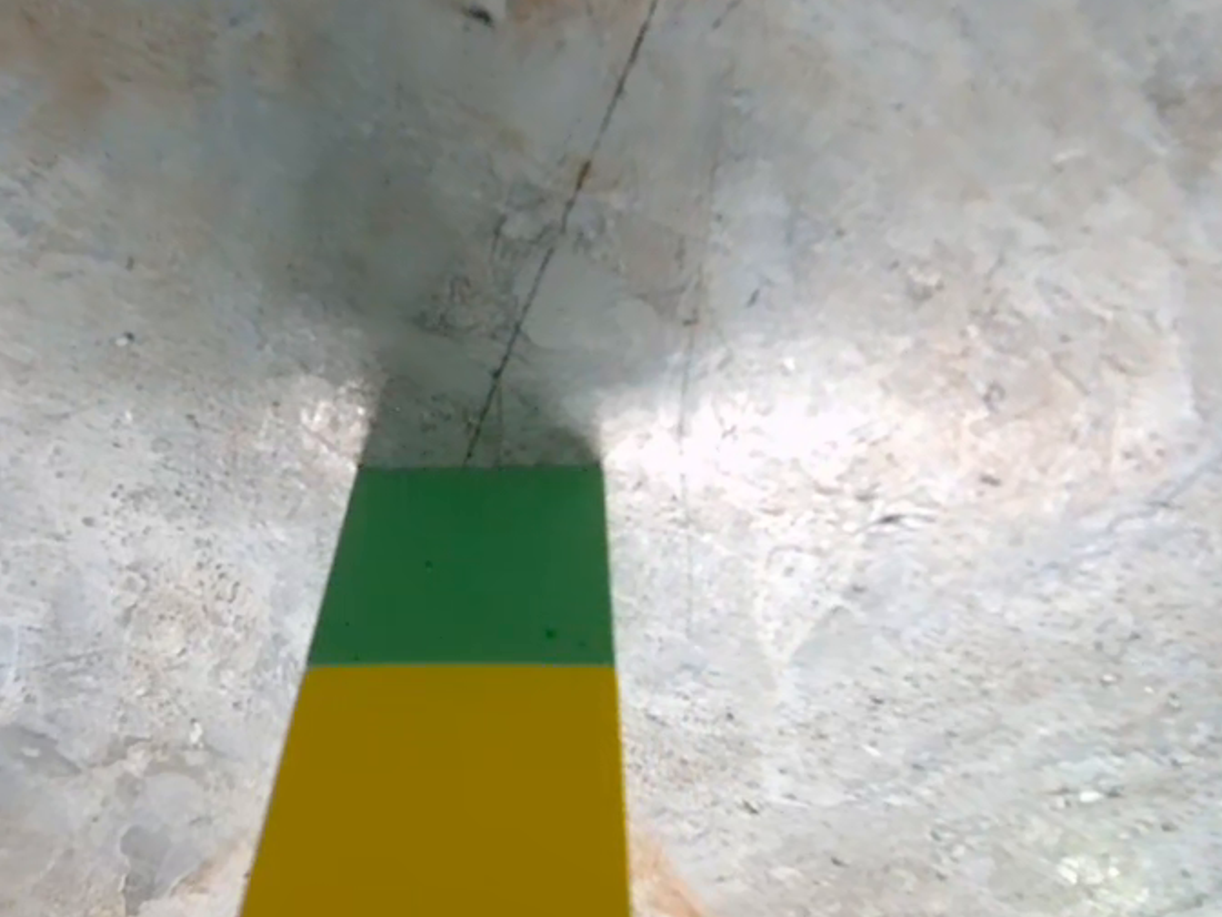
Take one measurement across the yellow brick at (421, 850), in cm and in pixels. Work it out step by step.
Physical size ≈ 3.0 cm
Opposite edges: (262, 840), (625, 863)
Apparent size = √((625 - 262)² + (863 - 840)²) = 364 px
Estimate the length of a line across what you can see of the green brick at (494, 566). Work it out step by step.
Physical size ≈ 3.0 cm
Opposite edges: (331, 566), (606, 566)
Apparent size = 606 - 331 = 275 px
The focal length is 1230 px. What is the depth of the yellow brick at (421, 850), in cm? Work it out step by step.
Depth = focal length × physical size / apparent size = 1230 × 3.0 / 364 = 10.1 cm
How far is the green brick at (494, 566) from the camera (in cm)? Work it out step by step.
Depth = focal length × physical size / apparent size = 1230 × 3.0 / 275 = 13.4 cm
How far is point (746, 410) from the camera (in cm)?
14.8
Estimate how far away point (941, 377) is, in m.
0.144
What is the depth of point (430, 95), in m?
0.132
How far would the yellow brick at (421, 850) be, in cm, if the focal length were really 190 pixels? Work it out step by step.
Depth = focal length × physical size / apparent size = 190 × 3.0 / 364 = 1.6 cm
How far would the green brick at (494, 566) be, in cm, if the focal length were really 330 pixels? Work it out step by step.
Depth = focal length × physical size / apparent size = 330 × 3.0 / 275 = 3.6 cm
